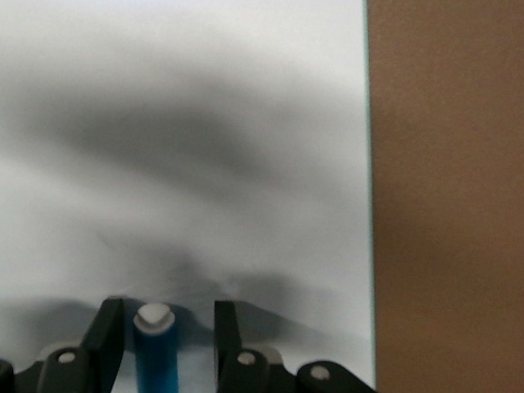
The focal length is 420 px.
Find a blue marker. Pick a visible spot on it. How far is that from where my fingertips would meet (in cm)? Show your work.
Where the fingertips would meet: at (171, 327), depth ≈ 16.4 cm
Blue marker: at (154, 321), depth ≈ 14.9 cm
Forward = object depth − fingertip depth = 14.9 − 16.4 = -1.5 cm
Right of the fingertips ≈ -0.5 cm
Down from the fingertips ≈ -0.7 cm
Distance = √(forward² + right² + down²) = √((-1.5)² + (-0.5)² + (-0.7)²) = 1.7 cm
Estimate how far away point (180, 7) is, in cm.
13.6
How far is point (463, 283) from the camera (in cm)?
16.2
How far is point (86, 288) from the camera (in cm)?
15.8
